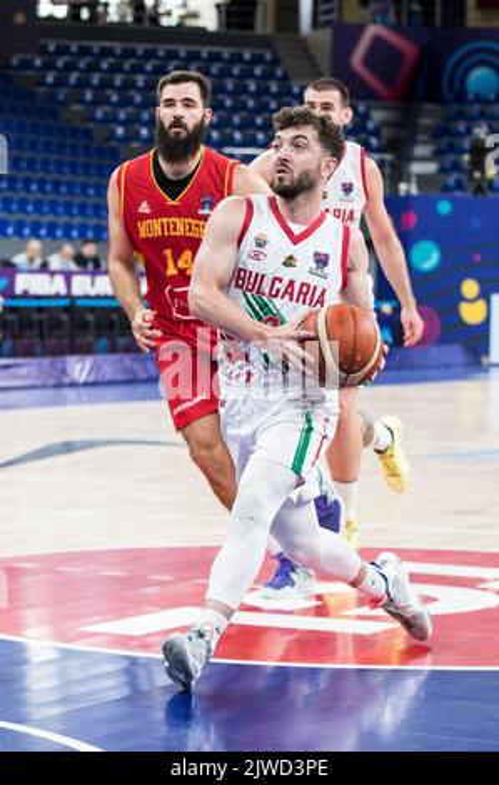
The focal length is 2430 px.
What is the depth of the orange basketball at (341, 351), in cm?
775.6
